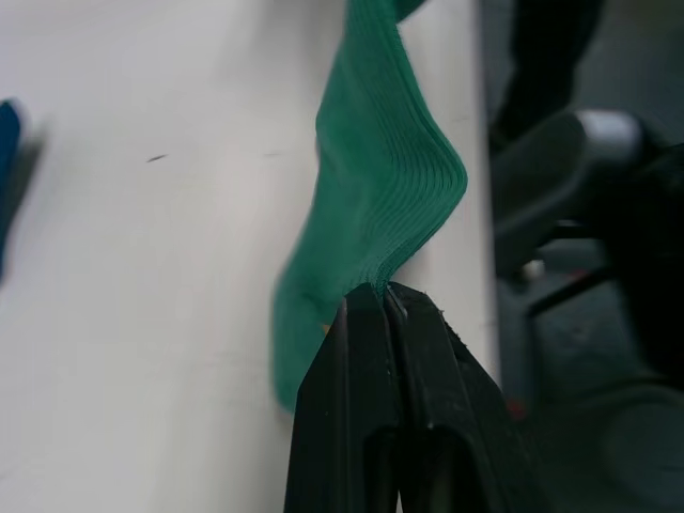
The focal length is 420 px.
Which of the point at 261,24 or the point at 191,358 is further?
the point at 261,24

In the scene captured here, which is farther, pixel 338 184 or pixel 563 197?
pixel 563 197

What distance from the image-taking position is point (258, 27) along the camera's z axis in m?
0.28

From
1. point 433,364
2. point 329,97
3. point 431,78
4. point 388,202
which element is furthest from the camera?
point 431,78

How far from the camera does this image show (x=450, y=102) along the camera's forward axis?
0.22 m

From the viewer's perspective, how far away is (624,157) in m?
0.32

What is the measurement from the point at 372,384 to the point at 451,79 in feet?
0.70

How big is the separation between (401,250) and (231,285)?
95 millimetres

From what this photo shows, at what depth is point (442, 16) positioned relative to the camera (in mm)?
261

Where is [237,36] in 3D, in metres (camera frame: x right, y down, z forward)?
(-0.069, -0.141, 0.273)

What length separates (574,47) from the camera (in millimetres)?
885

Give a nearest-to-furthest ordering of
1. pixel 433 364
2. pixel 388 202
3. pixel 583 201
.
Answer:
pixel 433 364
pixel 388 202
pixel 583 201

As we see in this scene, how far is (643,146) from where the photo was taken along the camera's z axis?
314 millimetres

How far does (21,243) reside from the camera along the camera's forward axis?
0.651 ft

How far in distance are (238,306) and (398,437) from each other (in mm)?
122

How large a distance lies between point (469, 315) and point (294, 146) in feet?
0.39

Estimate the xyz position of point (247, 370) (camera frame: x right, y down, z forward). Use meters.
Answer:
(-0.035, 0.042, 0.155)

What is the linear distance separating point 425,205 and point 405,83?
0.121ft

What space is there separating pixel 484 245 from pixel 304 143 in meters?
0.10

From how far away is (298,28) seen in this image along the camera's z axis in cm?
27.0

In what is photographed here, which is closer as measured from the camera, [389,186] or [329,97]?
[389,186]

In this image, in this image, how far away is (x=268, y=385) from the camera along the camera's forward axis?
0.15 meters

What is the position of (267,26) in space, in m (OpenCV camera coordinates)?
(-0.050, -0.149, 0.275)
